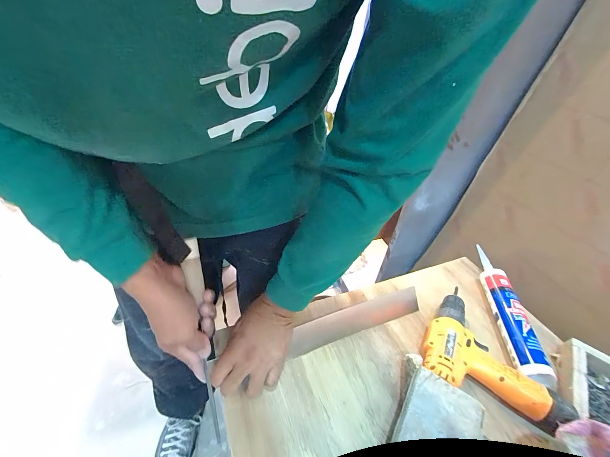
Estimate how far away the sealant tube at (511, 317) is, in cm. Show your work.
Edge pixels: (477, 244), (549, 389)
Physical size: about 32.6 cm
Size in the image = sqrt((549 - 477)^2 + (389 - 244)^2) = 162 px
Focal length: about 270 px
Depth = focal length * physical size / size in the image = 270 * 32.6 / 162 = 54.3 cm
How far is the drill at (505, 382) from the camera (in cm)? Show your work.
Edge pixels: (435, 313), (554, 434)
Physical size: about 29.2 cm
Size in the image = sqrt((554 - 435)^2 + (434 - 313)^2) = 170 px
Depth = focal length * physical size / size in the image = 270 * 29.2 / 170 = 46.4 cm
